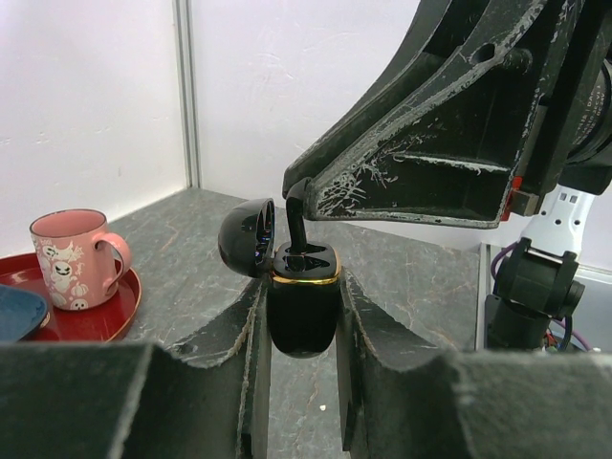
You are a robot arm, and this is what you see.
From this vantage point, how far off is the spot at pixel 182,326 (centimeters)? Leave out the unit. 50.2
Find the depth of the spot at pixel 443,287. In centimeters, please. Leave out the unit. 62.9
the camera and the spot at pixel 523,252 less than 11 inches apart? no
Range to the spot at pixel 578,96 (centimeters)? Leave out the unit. 13.9
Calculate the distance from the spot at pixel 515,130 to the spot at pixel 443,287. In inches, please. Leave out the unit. 20.7
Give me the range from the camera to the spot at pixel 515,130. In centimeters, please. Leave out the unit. 14.0
